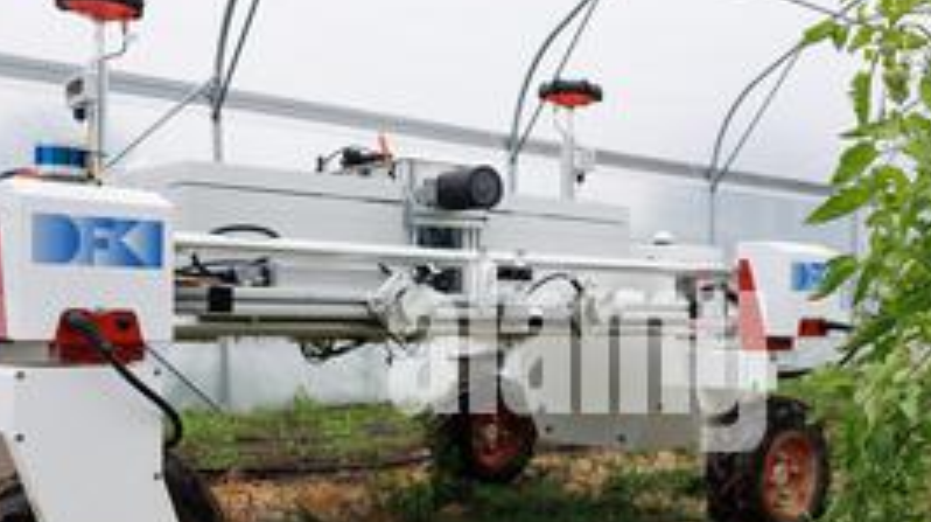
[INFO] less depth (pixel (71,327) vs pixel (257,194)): pixel (71,327)
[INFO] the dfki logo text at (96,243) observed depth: 2.3m
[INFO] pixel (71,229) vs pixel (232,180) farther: pixel (232,180)
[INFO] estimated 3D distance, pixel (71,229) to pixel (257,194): 0.9m
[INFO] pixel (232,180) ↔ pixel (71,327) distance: 0.9m
